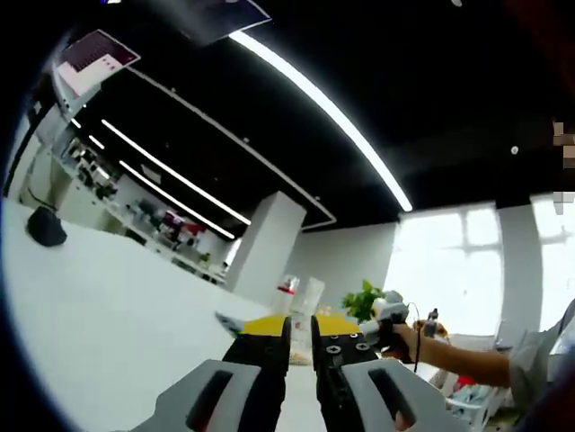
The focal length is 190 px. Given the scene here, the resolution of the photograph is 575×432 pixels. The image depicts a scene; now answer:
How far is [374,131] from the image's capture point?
1.899 m

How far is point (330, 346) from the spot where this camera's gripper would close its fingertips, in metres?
0.051

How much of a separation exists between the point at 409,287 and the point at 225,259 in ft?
14.971

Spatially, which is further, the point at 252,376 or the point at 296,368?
the point at 296,368

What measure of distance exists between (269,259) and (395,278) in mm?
1980

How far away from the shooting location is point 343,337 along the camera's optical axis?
0.278 feet

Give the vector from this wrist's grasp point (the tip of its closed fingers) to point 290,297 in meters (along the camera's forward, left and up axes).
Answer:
(0.338, 0.013, -0.128)

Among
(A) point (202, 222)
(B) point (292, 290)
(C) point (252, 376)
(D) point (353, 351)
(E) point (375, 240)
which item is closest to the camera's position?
(C) point (252, 376)

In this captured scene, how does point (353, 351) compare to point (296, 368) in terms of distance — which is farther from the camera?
point (296, 368)

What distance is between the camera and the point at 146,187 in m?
4.081

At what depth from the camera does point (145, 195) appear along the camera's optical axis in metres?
4.070

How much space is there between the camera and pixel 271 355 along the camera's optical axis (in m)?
0.065

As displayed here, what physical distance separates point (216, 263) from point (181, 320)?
5152 millimetres

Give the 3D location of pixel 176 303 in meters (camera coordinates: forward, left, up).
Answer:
(0.290, 0.230, -0.146)

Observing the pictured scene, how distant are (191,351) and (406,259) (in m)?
2.783

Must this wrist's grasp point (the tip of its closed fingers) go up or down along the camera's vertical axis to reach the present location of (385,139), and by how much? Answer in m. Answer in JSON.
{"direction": "up", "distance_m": 1.097}

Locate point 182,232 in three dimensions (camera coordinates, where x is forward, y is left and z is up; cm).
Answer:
(446.8, 306.2, -14.4)

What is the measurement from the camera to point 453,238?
1922 millimetres

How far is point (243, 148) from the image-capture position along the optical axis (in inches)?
113.01

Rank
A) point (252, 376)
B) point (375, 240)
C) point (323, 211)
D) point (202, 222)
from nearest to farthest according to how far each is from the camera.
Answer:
1. point (252, 376)
2. point (375, 240)
3. point (323, 211)
4. point (202, 222)

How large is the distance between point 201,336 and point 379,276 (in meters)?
2.742

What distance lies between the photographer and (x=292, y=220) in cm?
346.9

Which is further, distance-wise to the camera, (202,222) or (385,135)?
(202,222)

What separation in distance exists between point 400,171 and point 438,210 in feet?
2.947

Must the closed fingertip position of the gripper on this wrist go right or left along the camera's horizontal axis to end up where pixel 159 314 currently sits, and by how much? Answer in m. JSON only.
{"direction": "left", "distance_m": 0.190}

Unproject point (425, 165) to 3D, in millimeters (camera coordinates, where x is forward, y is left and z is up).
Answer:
(1955, -1657, 799)

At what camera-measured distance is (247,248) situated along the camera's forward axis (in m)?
3.053
